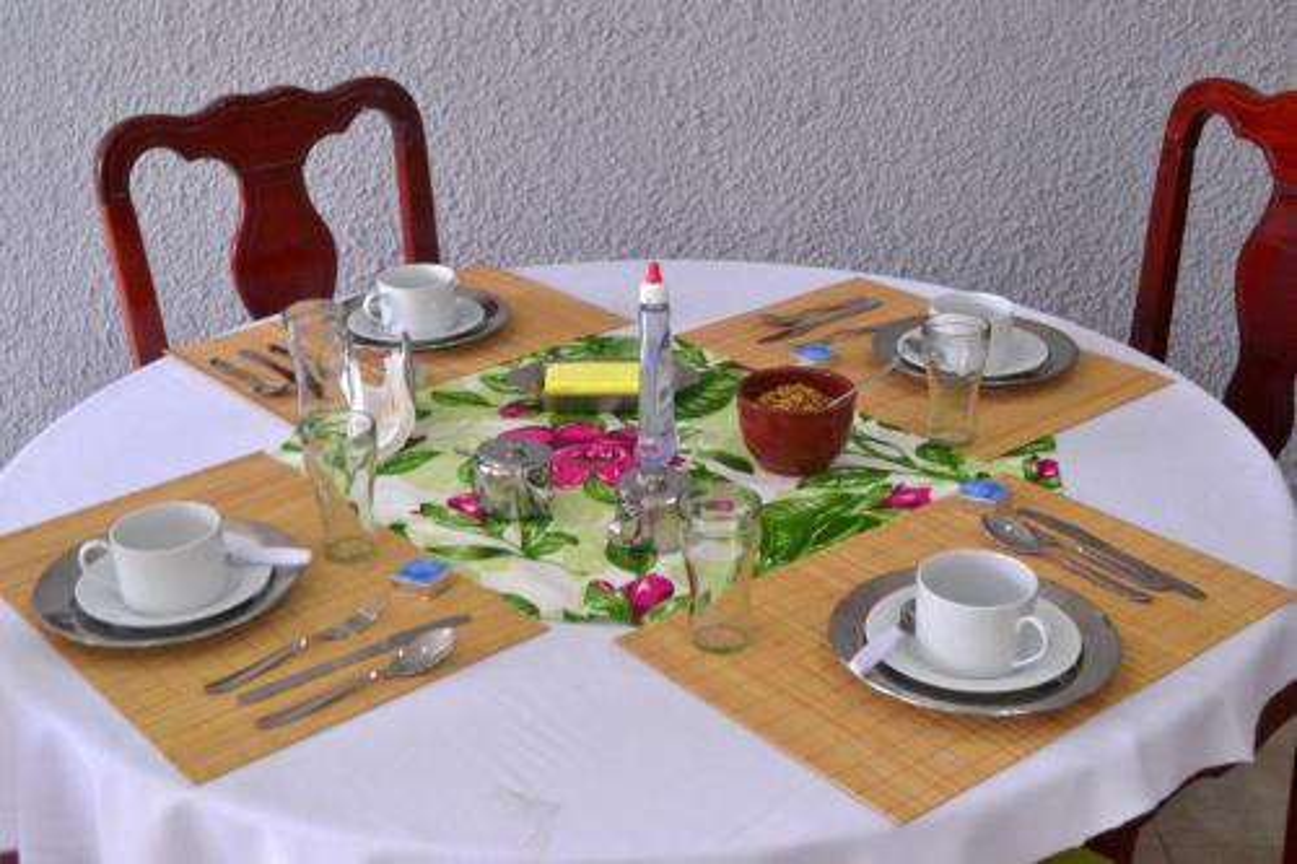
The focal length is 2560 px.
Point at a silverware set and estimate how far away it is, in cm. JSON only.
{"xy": [1082, 553], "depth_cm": 205.4}
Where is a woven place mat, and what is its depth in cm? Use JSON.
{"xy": [914, 393], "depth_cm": 237.1}
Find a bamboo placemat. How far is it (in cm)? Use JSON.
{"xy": [904, 732], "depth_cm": 183.1}
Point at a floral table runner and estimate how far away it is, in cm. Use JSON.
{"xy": [608, 452], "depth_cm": 225.5}
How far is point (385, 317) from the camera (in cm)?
250.6
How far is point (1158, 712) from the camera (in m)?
1.858
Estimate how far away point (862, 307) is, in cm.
259.9
